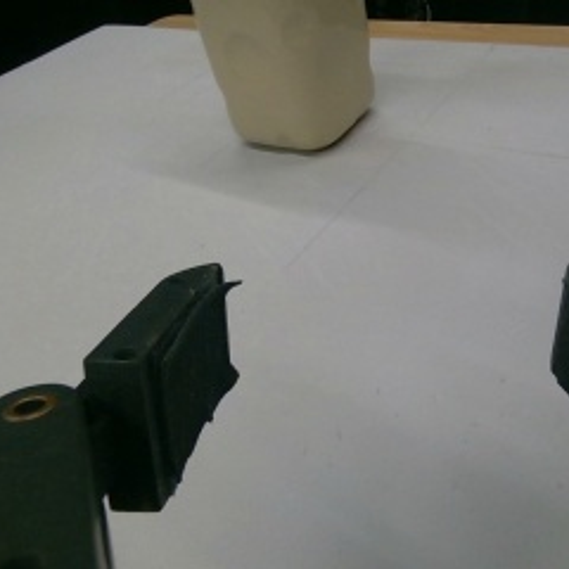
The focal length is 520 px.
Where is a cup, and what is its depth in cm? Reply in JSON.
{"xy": [292, 72], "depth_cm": 28.6}
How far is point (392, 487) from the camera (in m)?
0.17
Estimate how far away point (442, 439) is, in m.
0.18
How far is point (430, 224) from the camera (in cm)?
26.0
